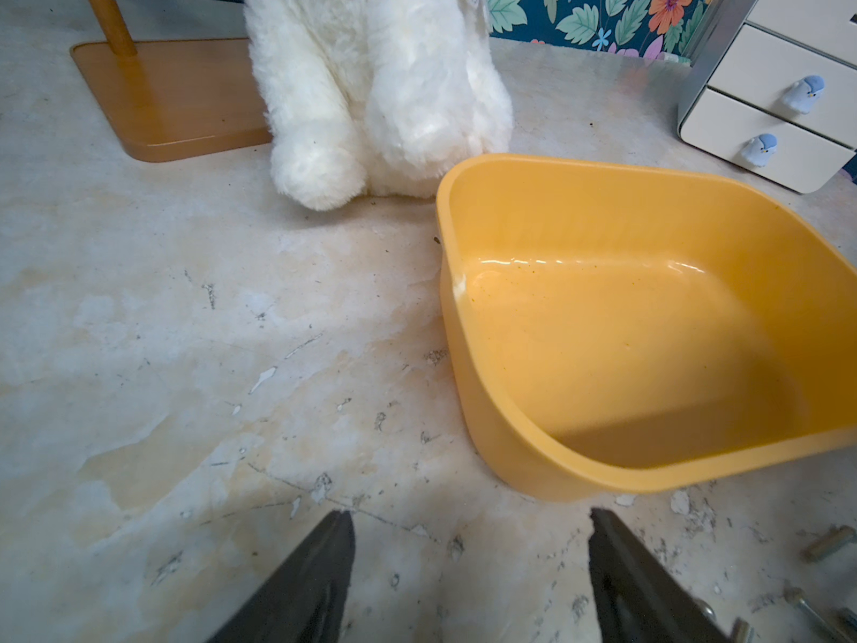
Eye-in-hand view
In its own frame, the gripper should go toward the plush dog by 3.9 cm to the left and 10.2 cm up.
Getting the fingertips onto the screw at pixel 852,623 requires moving 16.7 cm to the right, 9.5 cm down and 2.3 cm forward.
Along the tool axis, the plush dog sits beyond the tool tip by 11.0 cm.
